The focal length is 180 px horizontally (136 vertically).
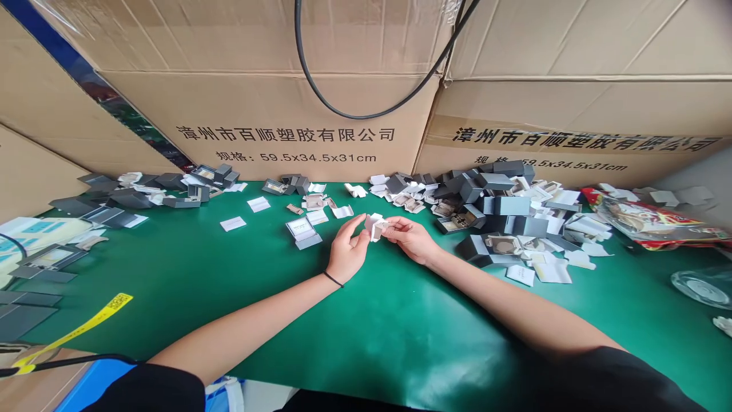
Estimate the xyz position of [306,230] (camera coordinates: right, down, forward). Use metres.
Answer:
(-0.125, 0.065, 0.385)

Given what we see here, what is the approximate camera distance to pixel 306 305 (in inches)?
10.88

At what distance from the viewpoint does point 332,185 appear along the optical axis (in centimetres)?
52.6

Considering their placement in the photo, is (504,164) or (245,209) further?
(245,209)

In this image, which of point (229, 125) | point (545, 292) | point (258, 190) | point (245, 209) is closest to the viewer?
point (545, 292)

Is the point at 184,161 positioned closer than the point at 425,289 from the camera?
No

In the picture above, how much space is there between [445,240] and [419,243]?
0.13m

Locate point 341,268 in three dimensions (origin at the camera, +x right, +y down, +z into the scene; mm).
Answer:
(-38, 127, 285)

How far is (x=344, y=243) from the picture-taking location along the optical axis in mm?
307

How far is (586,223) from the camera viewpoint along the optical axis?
351 mm

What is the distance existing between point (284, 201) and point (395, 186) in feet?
0.96

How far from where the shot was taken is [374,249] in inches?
13.53

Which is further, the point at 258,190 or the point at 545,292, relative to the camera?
the point at 258,190

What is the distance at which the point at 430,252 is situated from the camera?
0.30 metres

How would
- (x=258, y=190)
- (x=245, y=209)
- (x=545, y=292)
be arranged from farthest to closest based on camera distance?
1. (x=258, y=190)
2. (x=245, y=209)
3. (x=545, y=292)

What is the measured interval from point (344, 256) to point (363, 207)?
22.0cm

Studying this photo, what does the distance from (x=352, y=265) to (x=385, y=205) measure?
0.761 feet

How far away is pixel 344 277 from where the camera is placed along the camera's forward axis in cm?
28.7

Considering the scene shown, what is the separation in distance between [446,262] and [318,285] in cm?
21.0

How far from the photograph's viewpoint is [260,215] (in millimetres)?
440

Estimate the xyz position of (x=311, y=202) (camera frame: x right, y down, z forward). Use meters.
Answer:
(-0.134, -0.015, 0.457)

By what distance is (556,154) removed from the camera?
1.318ft

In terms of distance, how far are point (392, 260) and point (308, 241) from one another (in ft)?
0.53
